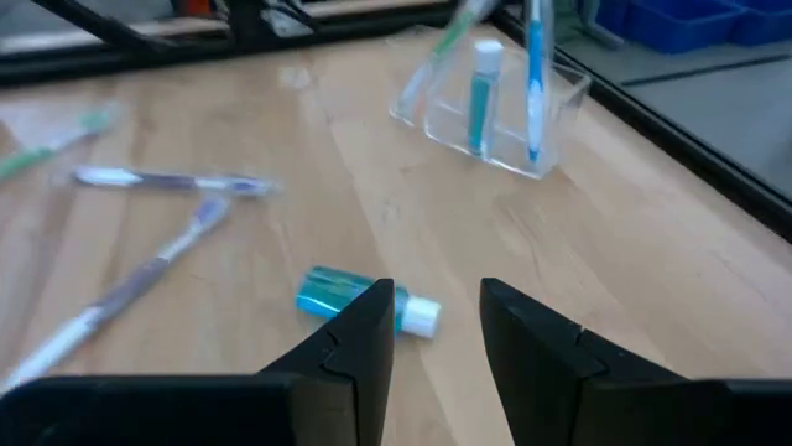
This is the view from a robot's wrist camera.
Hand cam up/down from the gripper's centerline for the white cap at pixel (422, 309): down
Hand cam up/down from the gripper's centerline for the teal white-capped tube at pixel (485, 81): up
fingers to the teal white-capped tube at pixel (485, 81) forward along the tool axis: 262 millimeters
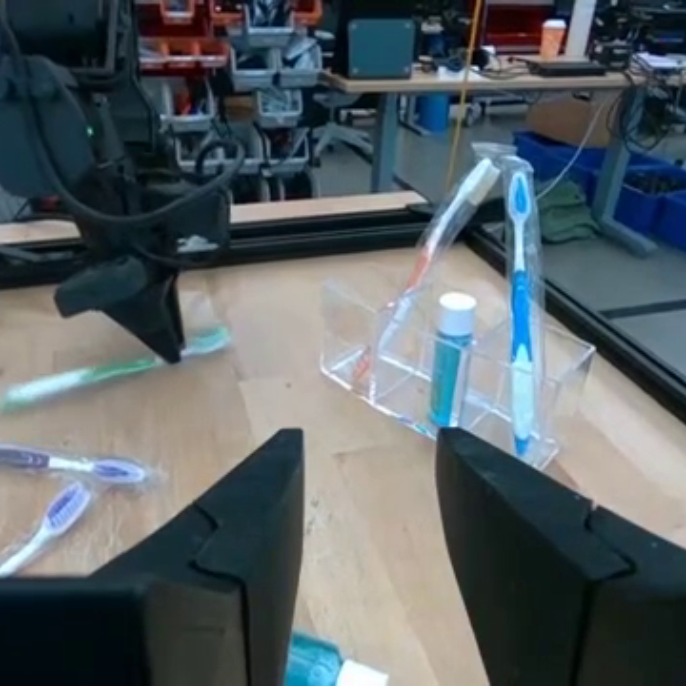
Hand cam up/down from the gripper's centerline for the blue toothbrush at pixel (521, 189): up
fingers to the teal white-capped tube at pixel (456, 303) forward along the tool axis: 277 millimeters
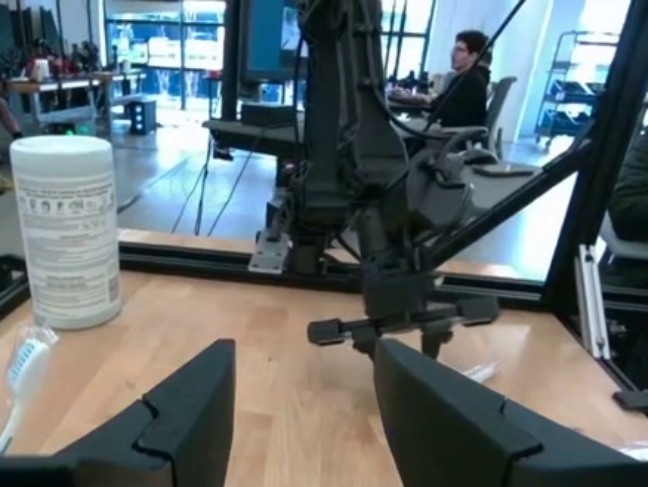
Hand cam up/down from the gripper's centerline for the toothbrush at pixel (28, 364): down
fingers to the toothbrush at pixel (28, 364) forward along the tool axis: 107 millimeters
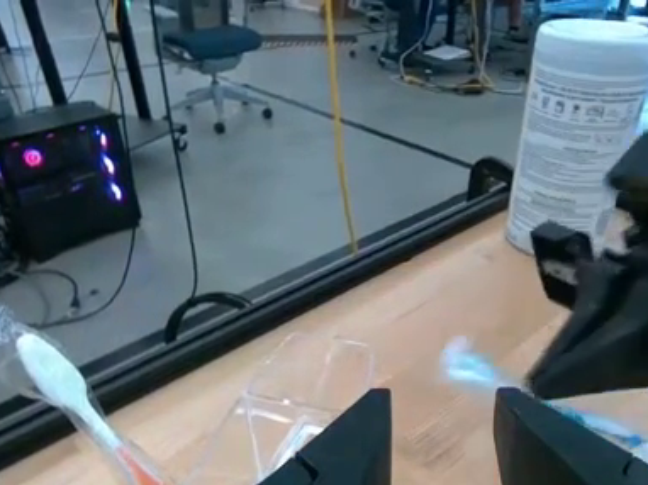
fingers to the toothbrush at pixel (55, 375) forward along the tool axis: 82 millimeters
